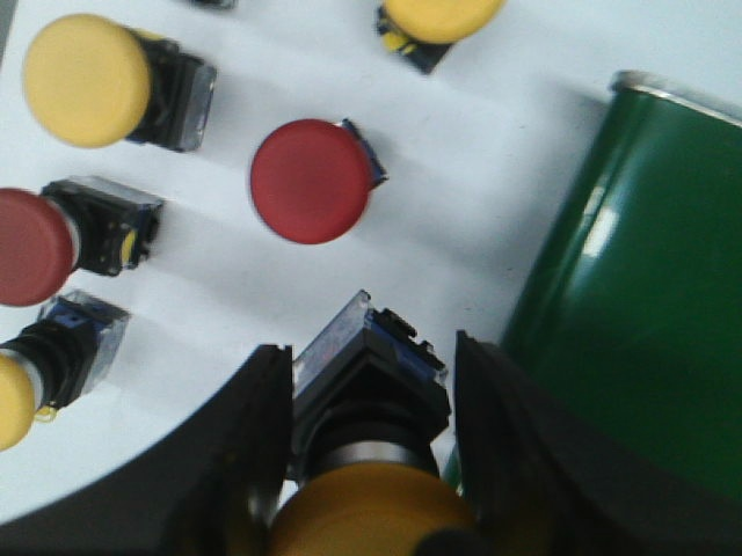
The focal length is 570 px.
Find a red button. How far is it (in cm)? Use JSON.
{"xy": [310, 174], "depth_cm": 17.3}
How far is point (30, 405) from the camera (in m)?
0.197
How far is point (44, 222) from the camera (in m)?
0.179
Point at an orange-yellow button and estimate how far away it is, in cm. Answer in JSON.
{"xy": [16, 388], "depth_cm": 19.4}
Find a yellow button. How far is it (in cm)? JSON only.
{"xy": [86, 72], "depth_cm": 17.0}
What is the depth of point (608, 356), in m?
0.185
